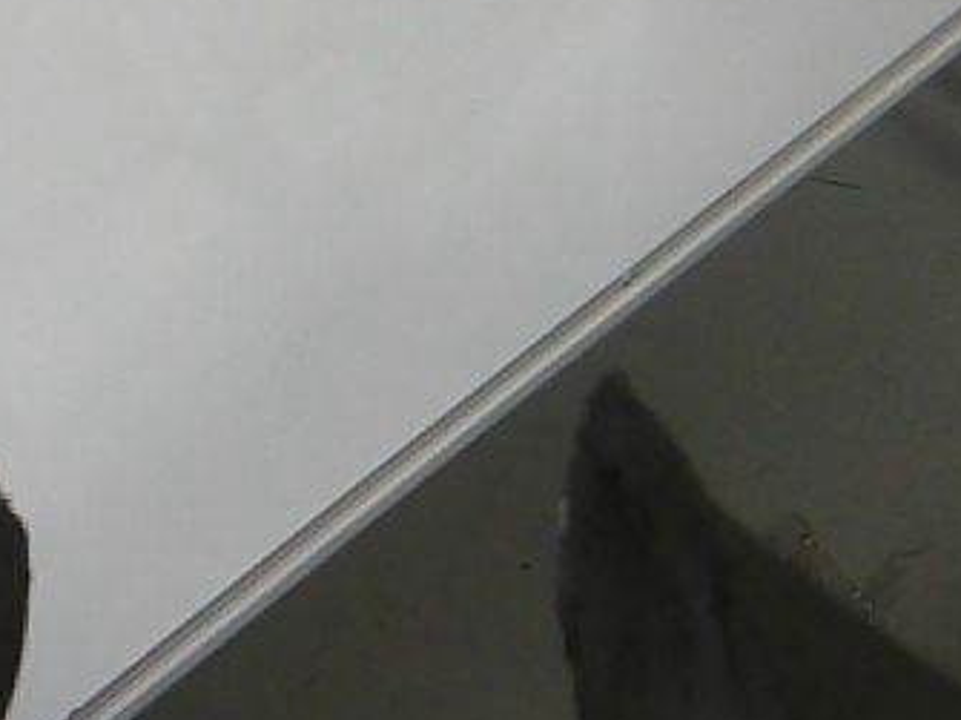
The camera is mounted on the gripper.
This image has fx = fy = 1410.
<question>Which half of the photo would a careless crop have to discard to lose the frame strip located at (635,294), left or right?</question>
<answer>right</answer>
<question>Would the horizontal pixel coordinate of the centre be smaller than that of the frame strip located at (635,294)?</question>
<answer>yes</answer>
